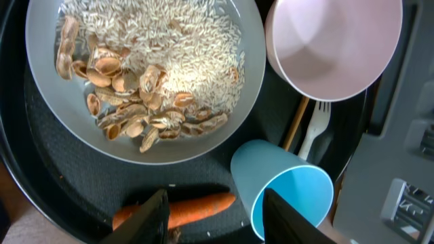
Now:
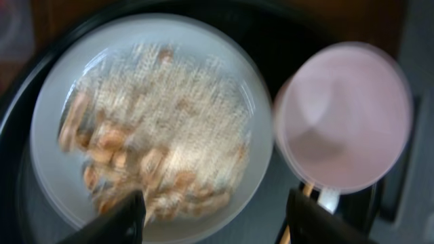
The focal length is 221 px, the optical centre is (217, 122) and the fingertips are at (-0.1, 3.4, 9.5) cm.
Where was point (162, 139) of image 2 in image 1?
[157, 59]
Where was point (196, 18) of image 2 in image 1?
out of view
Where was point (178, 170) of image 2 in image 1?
[176, 91]
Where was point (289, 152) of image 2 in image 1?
[281, 70]
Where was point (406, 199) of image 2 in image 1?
[392, 113]
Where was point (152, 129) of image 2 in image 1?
[146, 49]
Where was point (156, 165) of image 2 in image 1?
[155, 85]
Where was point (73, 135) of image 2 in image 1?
[69, 61]
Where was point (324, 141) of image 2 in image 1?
[317, 60]
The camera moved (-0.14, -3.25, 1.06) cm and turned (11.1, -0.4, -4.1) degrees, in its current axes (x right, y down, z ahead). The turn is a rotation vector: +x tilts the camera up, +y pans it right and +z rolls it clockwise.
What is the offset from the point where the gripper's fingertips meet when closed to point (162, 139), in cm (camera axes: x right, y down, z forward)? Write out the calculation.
Match in image 1: (157, 59)
Lens distortion: small
With the camera's turn undone = (157, 59) rotated by (-11.1, 0.4, 4.1) degrees = (164, 100)
Parallax in y = 100 - 139 = -39 px
Pixels from centre = 100 - 122 = -22 px
Depth = (focal length * move down - pixels from centre * move ahead) / parallax = (221 * (-3.25) - (-22) * 1.06) / (-39) = (-718.25 - (-23.32)) / (-39) = -694.93 / (-39) = 17.8 cm
Right of the camera = (x - centre x) * depth / focal length = (162 - 217) * 17.8 / 221 = -4.4 cm
Down from the camera = (y - centre y) * depth / focal length = (139 - 122) * 17.8 / 221 = 1.4 cm
From the fingertips = (right, down, depth) - fingertips = (-4.4, 1.4, 17.8) - (-0.1, 3.4, 9.5) = (-4.3, -2.0, 8.3) cm
Between the fingers? no
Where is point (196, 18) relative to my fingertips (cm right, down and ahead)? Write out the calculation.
Match in image 1: out of view, so can't triangulate
Estimated depth: about 19.0 cm
Right of the camera = (x - centre x) * depth / focal length = (196 - 217) * 19.0 / 221 = -1.8 cm
Down from the camera = (y - centre y) * depth / focal length = (18 - 122) * 19.0 / 221 = -8.9 cm
From the fingertips = (right, down, depth) - fingertips = (-1.8, -8.9, 19.0) - (-0.1, 3.4, 9.5) = (-1.7, -12.3, 9.5) cm
Between the fingers? no
